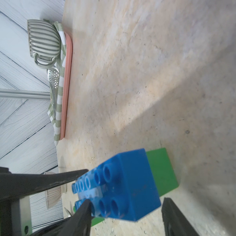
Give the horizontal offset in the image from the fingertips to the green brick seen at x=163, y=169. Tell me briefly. About 2.6 cm right, I think.
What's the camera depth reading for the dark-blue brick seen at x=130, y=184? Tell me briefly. 7.0 cm, roughly.
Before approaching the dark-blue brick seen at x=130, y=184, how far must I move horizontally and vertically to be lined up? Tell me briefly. 0.0 cm right and 3.1 cm up to line up with the dark-blue brick seen at x=130, y=184.
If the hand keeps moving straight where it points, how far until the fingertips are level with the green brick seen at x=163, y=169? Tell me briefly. 1.5 cm along the approach axis.
